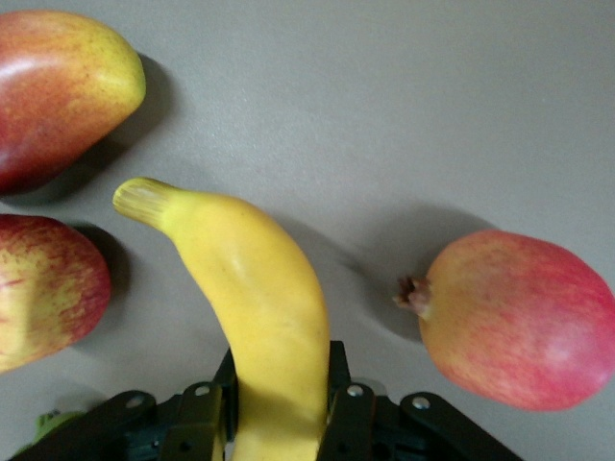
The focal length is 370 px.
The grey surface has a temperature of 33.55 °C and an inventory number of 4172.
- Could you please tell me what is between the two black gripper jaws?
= A yellow banana
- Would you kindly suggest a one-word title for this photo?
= Fruit
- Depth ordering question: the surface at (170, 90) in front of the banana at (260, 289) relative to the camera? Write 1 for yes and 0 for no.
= 0
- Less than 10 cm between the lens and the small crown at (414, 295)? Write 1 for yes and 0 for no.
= 0
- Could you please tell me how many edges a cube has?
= Twelve edges
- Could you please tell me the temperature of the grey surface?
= The temperature of the grey surface is 33.55 °C.
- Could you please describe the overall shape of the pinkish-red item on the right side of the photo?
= Roundish, with a pointed tip
